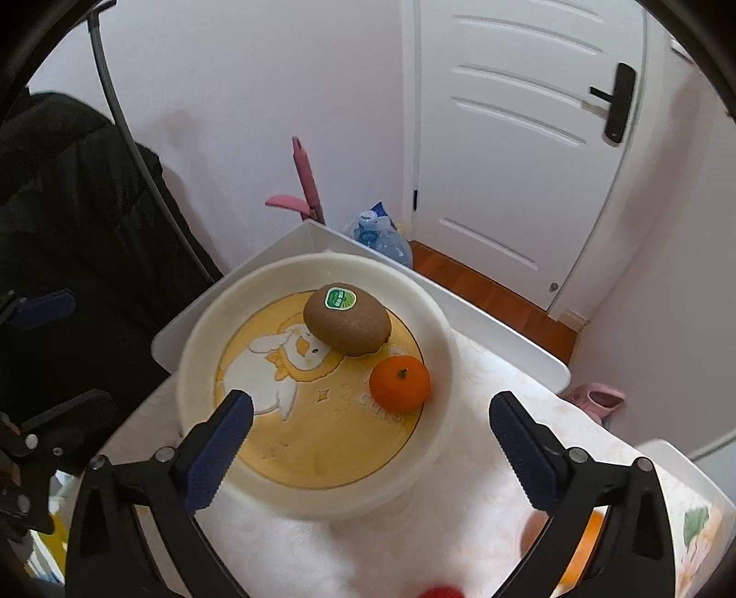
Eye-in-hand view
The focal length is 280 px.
Q1. distance camera the duck plate located at column 441, row 340
(in mm)
A1. Approximately 186 mm.

Q2. Pixel column 165, row 289 and pixel column 413, row 417: which is further from the camera?
A2. The more distant is pixel column 165, row 289.

Q3. Give an estimate of the distance between pixel column 574, row 170 and pixel column 165, row 289. (in mm)
A3. Around 1125 mm, point to point.

Q4. Is the camera more than 100 mm away from pixel column 468, row 456? (yes/no)
A4. yes

Q5. Say the depth of pixel column 315, row 79. (in mm)
A5. That's 563 mm.

Q6. From where the camera sits, does pixel column 450, row 106 lie nearer than pixel column 461, row 458? (yes/no)
A6. no

Q7. how far away is pixel column 574, row 170 from the camera in this shot
(in mm)
A7. Around 639 mm.

